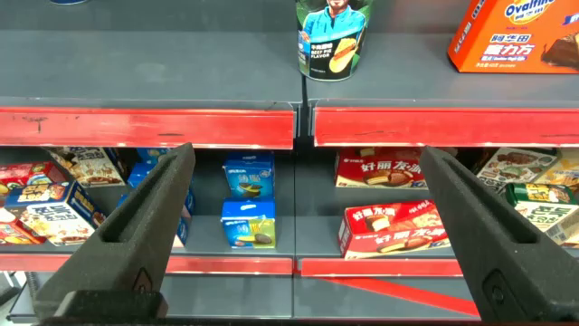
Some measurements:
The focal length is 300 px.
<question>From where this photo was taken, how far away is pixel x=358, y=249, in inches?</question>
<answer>About 21.6 inches.</answer>
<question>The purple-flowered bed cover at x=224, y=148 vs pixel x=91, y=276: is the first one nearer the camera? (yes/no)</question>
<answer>No purple-flowered bed cover visible.</answer>
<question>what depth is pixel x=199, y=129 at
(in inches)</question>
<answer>About 11.5 inches.</answer>
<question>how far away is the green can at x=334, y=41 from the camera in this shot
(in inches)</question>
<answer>About 10.9 inches.</answer>
